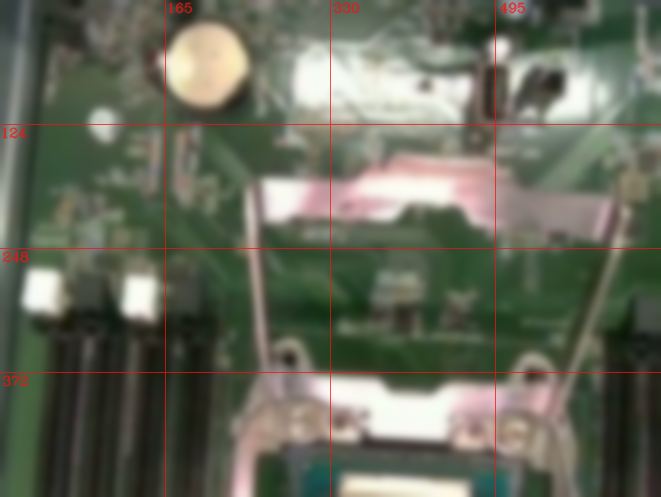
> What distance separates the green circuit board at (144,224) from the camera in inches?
It's 6.7 inches away.
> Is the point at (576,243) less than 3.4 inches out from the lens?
No
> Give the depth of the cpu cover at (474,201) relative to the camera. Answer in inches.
Somewhere near 6.6 inches.
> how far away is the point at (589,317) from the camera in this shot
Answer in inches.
Approximately 6.3 inches.
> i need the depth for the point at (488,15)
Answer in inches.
Depth: 6.7 inches.
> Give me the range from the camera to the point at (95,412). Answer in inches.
It's about 6.4 inches away.
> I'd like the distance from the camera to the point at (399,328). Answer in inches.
The camera is 6.4 inches from the point at (399,328).
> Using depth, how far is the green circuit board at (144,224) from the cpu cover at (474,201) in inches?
Roughly 3.0 inches in a straight line.
